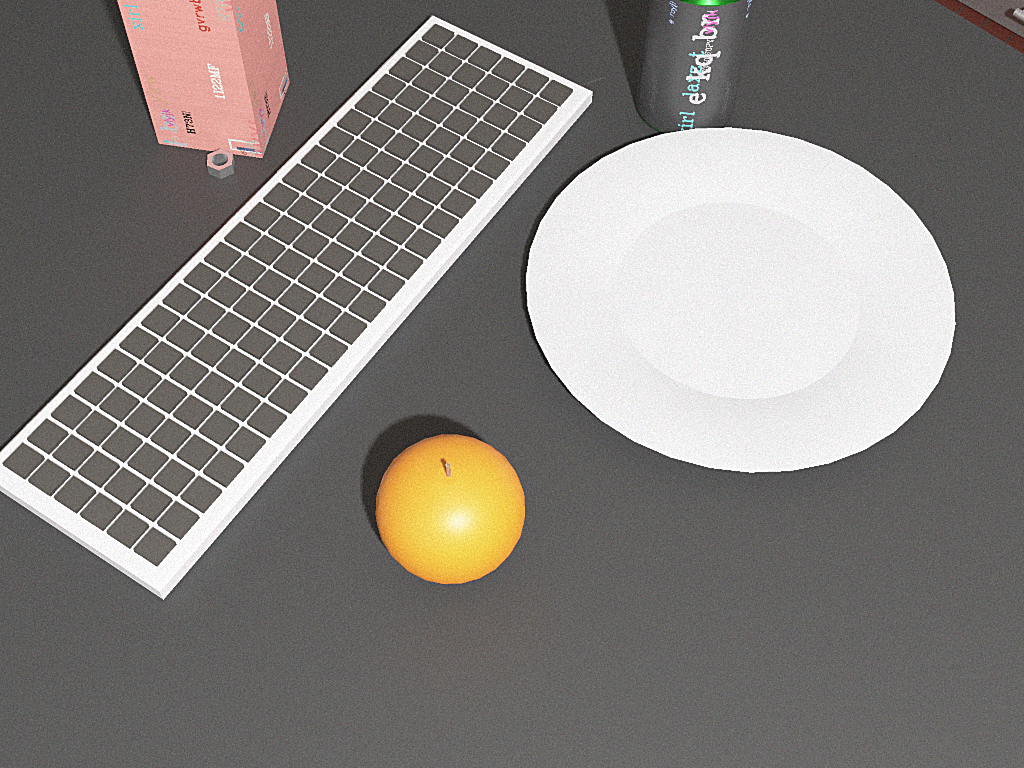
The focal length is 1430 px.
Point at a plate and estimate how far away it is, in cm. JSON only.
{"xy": [740, 299], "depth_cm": 86.9}
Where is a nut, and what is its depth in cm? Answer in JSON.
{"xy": [219, 158], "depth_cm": 92.7}
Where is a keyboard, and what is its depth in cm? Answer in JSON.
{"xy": [285, 305], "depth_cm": 84.8}
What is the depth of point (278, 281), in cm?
85.7
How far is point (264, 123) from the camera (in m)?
0.92
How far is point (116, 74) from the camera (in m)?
0.97
